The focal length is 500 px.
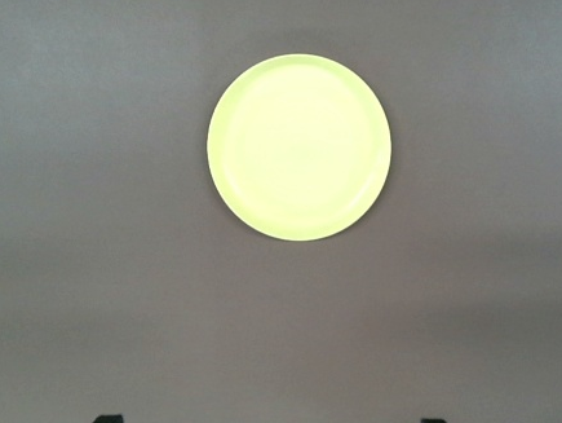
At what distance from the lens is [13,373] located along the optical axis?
589mm

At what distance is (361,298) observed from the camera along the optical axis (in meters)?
0.547

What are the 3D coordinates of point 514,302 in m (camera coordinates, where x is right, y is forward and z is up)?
(0.260, 0.535, -0.100)

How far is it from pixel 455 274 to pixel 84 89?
1.436ft

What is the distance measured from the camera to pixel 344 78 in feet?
1.656

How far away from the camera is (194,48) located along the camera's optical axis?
521 mm

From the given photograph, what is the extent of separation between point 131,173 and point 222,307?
0.174 meters

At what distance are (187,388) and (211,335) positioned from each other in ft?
0.240

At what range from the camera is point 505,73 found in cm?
50.2

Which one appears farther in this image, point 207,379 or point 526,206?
point 207,379

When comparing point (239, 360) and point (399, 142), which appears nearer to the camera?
point (399, 142)

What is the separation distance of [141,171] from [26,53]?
16.2cm

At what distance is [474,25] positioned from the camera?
0.498 m

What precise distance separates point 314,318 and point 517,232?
0.240 m

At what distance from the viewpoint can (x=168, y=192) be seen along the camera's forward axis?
1.787 feet

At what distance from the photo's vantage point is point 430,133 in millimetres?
516

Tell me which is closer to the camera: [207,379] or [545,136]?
[545,136]

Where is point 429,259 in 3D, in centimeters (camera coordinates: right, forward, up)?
(16.2, 53.5, -5.2)

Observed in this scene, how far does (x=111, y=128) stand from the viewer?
539 mm

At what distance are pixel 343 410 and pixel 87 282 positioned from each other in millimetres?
327

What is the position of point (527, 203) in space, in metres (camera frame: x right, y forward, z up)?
(0.263, 0.519, 0.009)
